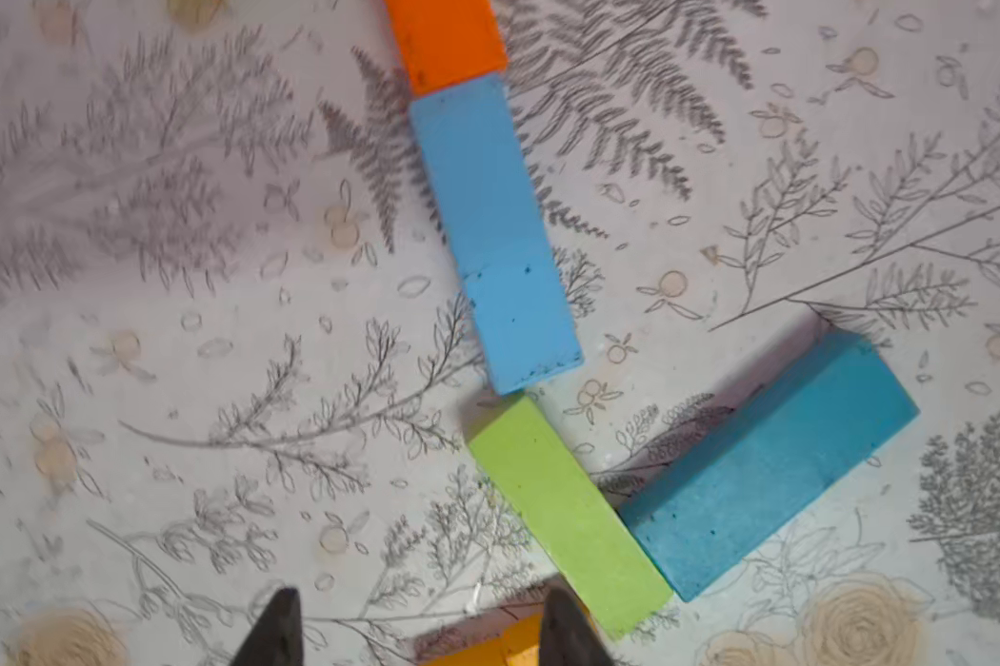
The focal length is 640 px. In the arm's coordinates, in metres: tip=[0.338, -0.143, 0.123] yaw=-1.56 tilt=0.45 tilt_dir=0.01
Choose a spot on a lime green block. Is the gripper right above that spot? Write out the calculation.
Lime green block: pixel (519, 449)
Going straight down, the gripper lands at: (430, 412)
Offset right in the picture ~ 0.027 m
Offset up in the picture ~ -0.008 m
Picture right, in the arm's axes = (cos(yaw), sin(yaw)) = (cos(-1.56), sin(-1.56)) = (0.011, -1.000)
Picture up, in the arm's axes = (-sin(yaw), cos(yaw)) = (1.000, 0.011)
Move = offset right * picture right + offset up * picture up = 0.027 * (0.011, -1.000) + (-0.008) * (1.000, 0.011) = (-0.008, -0.027) m
Target = tip + move = (0.338, -0.143) + (-0.008, -0.027) = (0.330, -0.170) m
Distance to move = sqrt((-0.008)**2 + (-0.027)**2) = 0.028 m
Lined up (within 0.02 m)? 0.028 >= 0.02, so no
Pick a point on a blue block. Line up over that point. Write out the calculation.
Blue block: pixel (487, 203)
Going straight down, the gripper lands at: (430, 412)
Offset right in the picture ~ 0.017 m
Offset up in the picture ~ 0.062 m
Picture right, in the arm's axes = (cos(yaw), sin(yaw)) = (cos(-1.56), sin(-1.56)) = (0.011, -1.000)
Picture up, in the arm's axes = (-sin(yaw), cos(yaw)) = (1.000, 0.011)
Move = offset right * picture right + offset up * picture up = 0.017 * (0.011, -1.000) + 0.062 * (1.000, 0.011) = (0.062, -0.016) m
Target = tip + move = (0.338, -0.143) + (0.062, -0.016) = (0.400, -0.159) m
Distance to move = sqrt(0.062**2 + (-0.016)**2) = 0.064 m
Lined up before moving (within 0.02 m)? 0.064 >= 0.02, so no
